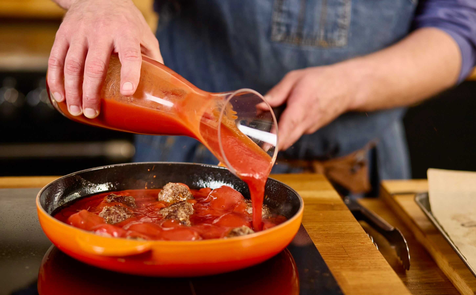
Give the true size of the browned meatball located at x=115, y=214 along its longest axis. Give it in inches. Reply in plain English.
At its longest, the browned meatball located at x=115, y=214 measures roughly 1.3 in.

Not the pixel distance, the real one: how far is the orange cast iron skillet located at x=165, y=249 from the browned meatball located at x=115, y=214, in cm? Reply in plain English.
The distance of the orange cast iron skillet located at x=165, y=249 from the browned meatball located at x=115, y=214 is about 11.1 cm.

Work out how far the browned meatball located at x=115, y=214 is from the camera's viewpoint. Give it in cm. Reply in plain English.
The camera is separated from the browned meatball located at x=115, y=214 by 58.6 cm.

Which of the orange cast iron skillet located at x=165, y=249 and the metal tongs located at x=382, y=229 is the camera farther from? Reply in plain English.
Between the orange cast iron skillet located at x=165, y=249 and the metal tongs located at x=382, y=229, the more distant from the lens is the metal tongs.

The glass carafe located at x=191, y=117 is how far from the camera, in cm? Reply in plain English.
From where the picture was taken, the glass carafe located at x=191, y=117 is about 61.1 cm away.

